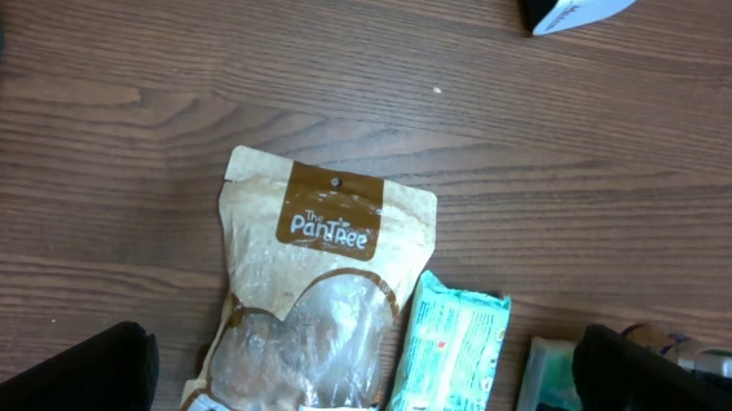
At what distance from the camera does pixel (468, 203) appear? about 13.3 inches
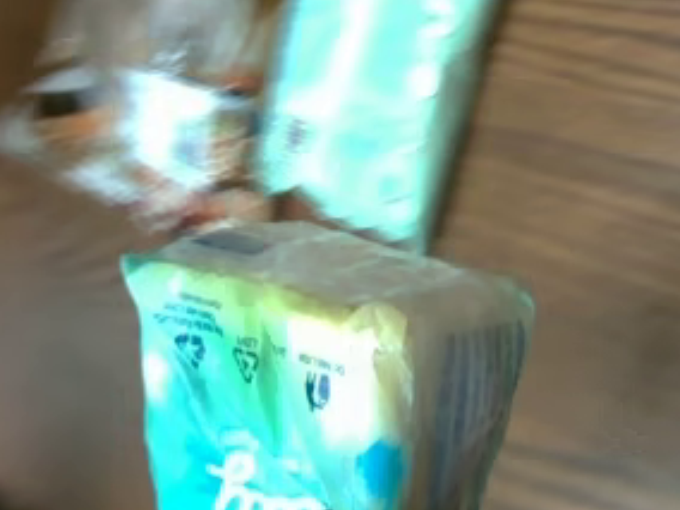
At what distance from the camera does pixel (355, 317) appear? about 3.2 inches
